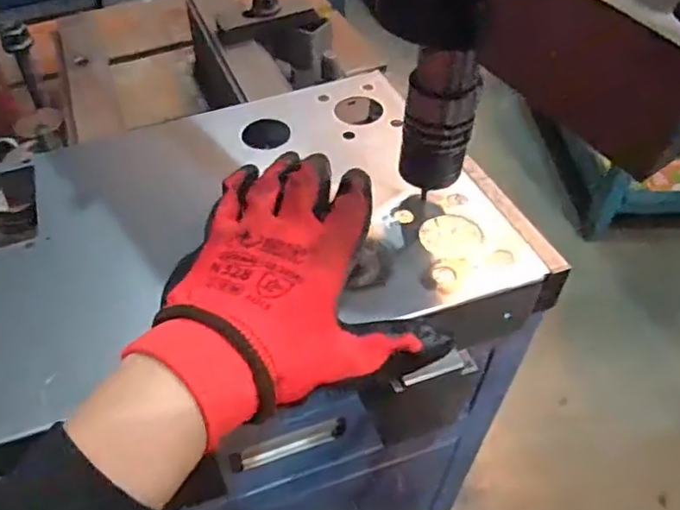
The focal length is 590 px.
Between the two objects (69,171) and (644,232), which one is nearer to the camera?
(69,171)

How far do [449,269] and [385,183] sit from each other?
0.066 m

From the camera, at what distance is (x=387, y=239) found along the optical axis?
0.328 m

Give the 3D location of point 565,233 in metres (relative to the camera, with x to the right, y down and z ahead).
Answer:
(0.506, -0.053, 1.488)

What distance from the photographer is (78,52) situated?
0.556 metres

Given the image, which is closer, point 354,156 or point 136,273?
point 136,273

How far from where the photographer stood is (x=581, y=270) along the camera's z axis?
1.415 metres

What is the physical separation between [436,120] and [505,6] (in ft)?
0.337

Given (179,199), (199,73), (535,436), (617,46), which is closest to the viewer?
(617,46)

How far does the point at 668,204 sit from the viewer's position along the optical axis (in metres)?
1.336

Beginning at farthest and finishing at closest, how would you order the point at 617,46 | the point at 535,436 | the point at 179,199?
1. the point at 535,436
2. the point at 179,199
3. the point at 617,46

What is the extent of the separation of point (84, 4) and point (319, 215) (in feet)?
3.493

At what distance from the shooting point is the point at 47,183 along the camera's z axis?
0.346 metres

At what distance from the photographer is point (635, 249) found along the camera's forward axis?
52.99 inches

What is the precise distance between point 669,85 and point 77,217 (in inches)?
11.47

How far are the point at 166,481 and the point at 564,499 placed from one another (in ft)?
3.631

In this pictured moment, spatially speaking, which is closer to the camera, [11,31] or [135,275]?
[135,275]

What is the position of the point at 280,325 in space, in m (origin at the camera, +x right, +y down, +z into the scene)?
(-0.026, 0.029, 0.247)

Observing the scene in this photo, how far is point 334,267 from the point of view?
0.273 meters

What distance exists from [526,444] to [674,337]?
0.368 metres

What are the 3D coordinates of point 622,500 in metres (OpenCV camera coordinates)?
(0.493, 0.439, 1.196)

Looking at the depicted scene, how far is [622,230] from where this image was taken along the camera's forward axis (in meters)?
1.400

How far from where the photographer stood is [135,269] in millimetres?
316
